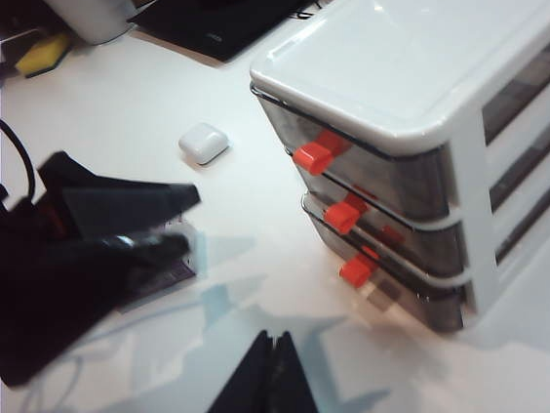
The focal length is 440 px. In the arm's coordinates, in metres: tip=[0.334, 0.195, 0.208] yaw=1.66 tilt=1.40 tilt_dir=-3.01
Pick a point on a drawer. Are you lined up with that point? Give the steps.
Drawer: at (439, 109)
Where the gripper would land if lowered straight down: below the picture
Gap right in the picture ≈ 0.052 m
Gap up in the picture ≈ 0.106 m
Picture right, in the arm's axes = (cos(yaw), sin(yaw)) = (cos(1.66), sin(1.66)) = (-0.089, 0.996)
Picture up, in the arm's axes = (-sin(yaw), cos(yaw)) = (-0.996, -0.089)
Move = gap right × picture right + gap up × picture up = 0.052 × (-0.089, 0.996) + 0.106 × (-0.996, -0.089) = (-0.110, 0.042) m
Target = tip + move = (0.334, 0.195) + (-0.110, 0.042) = (0.224, 0.237) m
Distance to move = √((-0.110)² + 0.042²) = 0.118 m
Lined up (within 0.02 m)? 0.118 ≥ 0.02, so no
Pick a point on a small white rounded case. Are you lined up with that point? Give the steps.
Small white rounded case: at (204, 143)
Where the gripper would land if lowered straight down: below the picture
Gap right in the picture ≈ -0.167 m
Gap up in the picture ≈ 0.329 m
Picture right, in the arm's axes = (cos(yaw), sin(yaw)) = (cos(1.66), sin(1.66)) = (-0.089, 0.996)
Picture up, in the arm's axes = (-sin(yaw), cos(yaw)) = (-0.996, -0.089)
Move = gap right × picture right + gap up × picture up = -0.167 × (-0.089, 0.996) + 0.329 × (-0.996, -0.089) = (-0.313, -0.196) m
Target = tip + move = (0.334, 0.195) + (-0.313, -0.196) = (0.021, -0.001) m
Distance to move = √((-0.313)² + (-0.196)²) = 0.369 m
Lined up (within 0.02 m)? 0.369 ≥ 0.02, so no
